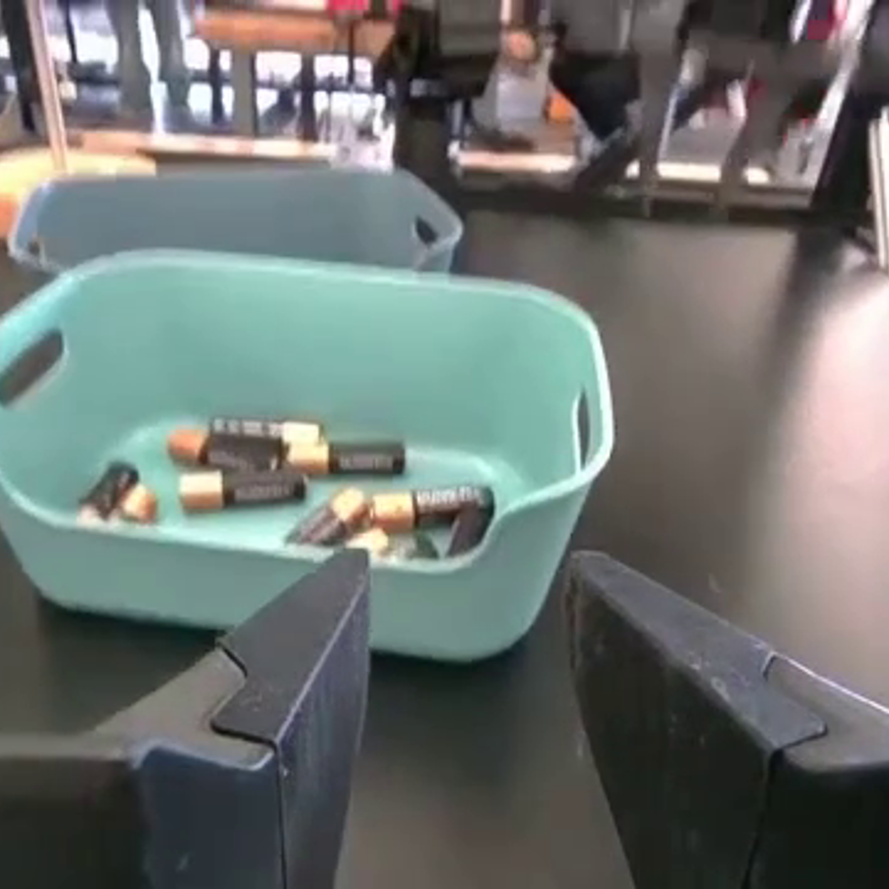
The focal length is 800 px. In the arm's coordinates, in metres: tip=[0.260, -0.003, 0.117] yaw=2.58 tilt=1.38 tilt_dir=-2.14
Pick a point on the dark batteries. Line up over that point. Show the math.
Dark batteries: at (282, 470)
Where the gripper would land: below the picture
Gap right in the picture ≈ -0.059 m
Gap up in the picture ≈ 0.216 m
Picture right, in the arm's axes = (cos(yaw), sin(yaw)) = (cos(2.58), sin(2.58)) = (-0.846, 0.533)
Picture up, in the arm's axes = (-sin(yaw), cos(yaw)) = (-0.533, -0.846)
Move = gap right × picture right + gap up × picture up = -0.059 × (-0.846, 0.533) + 0.216 × (-0.533, -0.846) = (-0.065, -0.214) m
New position = tip + move = (0.260, -0.003) + (-0.065, -0.214) = (0.195, -0.217) m
Length of the move = √((-0.065)² + (-0.214)²) = 0.224 m
Lined up before moving (within 0.02 m)? 0.224 ≥ 0.02, so no
